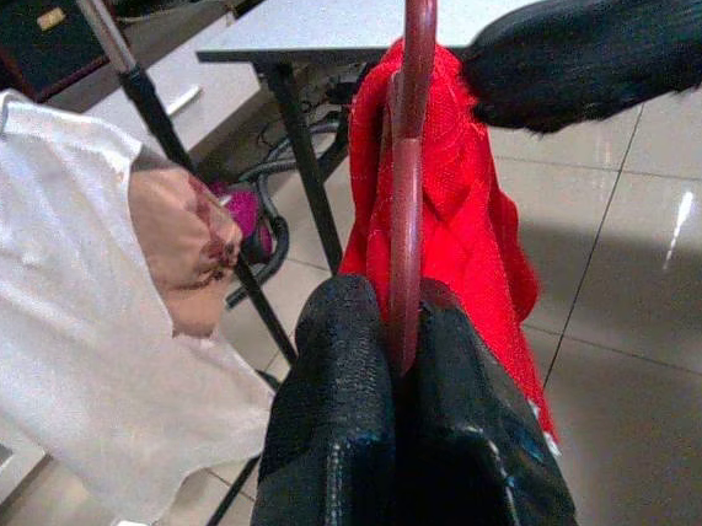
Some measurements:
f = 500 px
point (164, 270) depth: 44.6 centimeters
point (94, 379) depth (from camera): 52.1 centimeters
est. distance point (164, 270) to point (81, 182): 10.3 centimeters
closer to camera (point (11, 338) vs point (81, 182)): Point (81, 182)
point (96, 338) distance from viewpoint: 49.2 centimeters
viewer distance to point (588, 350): 97.5 centimeters
